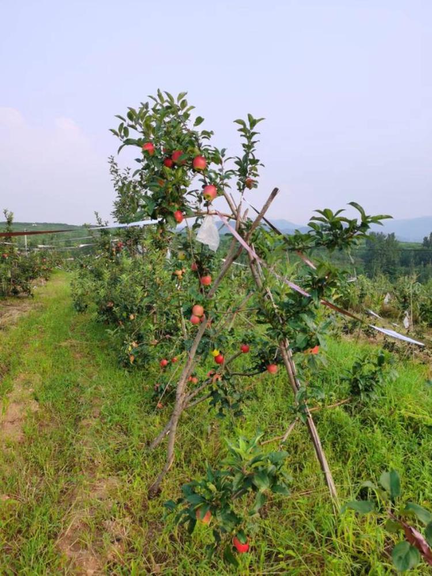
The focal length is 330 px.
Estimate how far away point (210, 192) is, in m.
1.41
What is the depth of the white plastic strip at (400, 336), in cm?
190.5
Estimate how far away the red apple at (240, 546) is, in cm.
115.6
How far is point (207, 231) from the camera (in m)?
1.43
